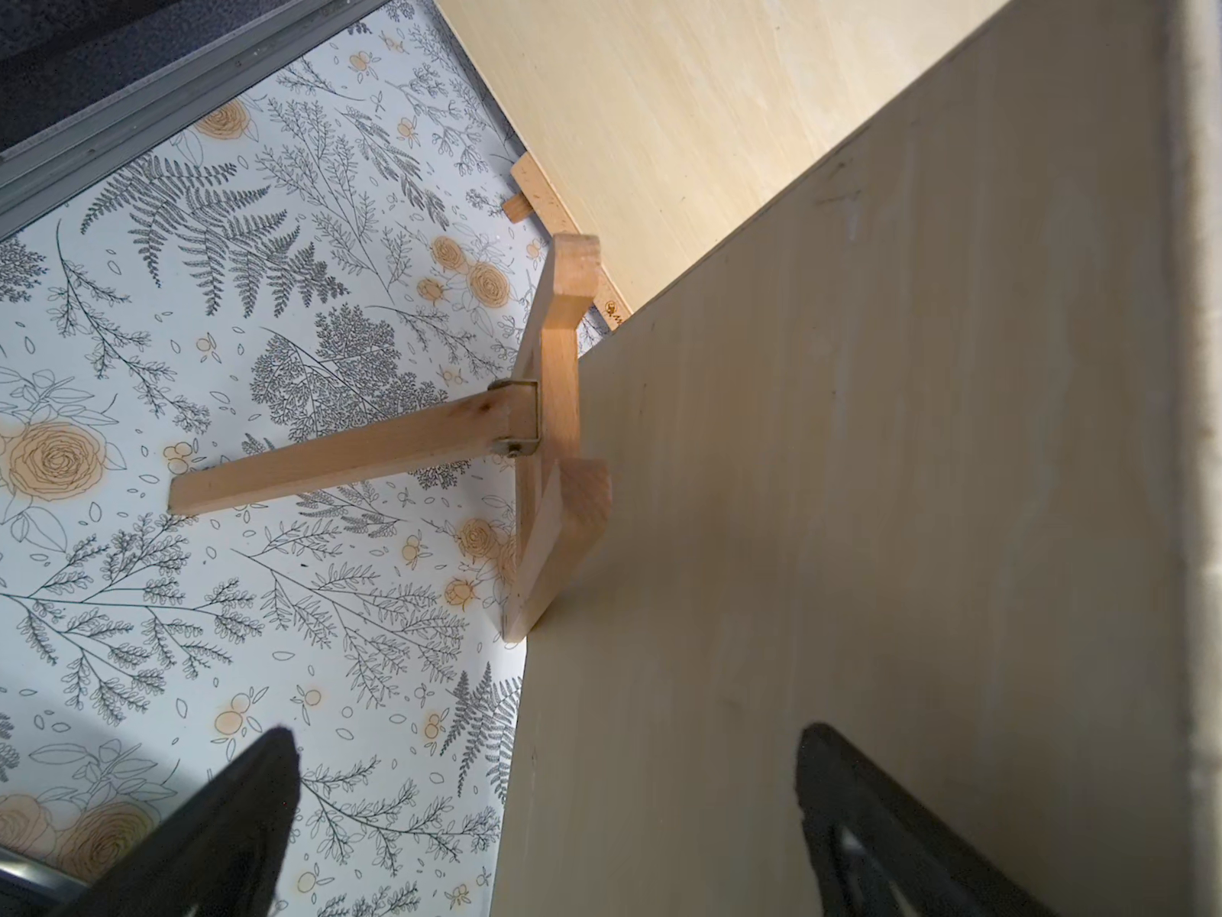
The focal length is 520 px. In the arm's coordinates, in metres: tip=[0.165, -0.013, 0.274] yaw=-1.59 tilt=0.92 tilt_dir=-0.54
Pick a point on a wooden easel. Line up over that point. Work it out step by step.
Wooden easel: pixel (522, 418)
Spot straight below the gripper: (300, 661)
Error right in the picture ≈ 0.030 m
Error up in the picture ≈ 0.087 m
Picture right, in the arm's axes = (cos(yaw), sin(yaw)) = (cos(-1.59), sin(-1.59)) = (-0.019, -1.000)
Picture up, in the arm's axes = (-sin(yaw), cos(yaw)) = (1.000, -0.019)
Move = error right × picture right + error up × picture up = 0.030 × (-0.019, -1.000) + 0.087 × (1.000, -0.019) = (0.086, -0.032) m
New position = tip + move = (0.165, -0.013) + (0.086, -0.032) = (0.251, -0.045) m
Length of the move = √(0.086² + (-0.032)²) = 0.092 m
Lined up to begin with (within 0.02 m)? 0.092 ≥ 0.02, so no
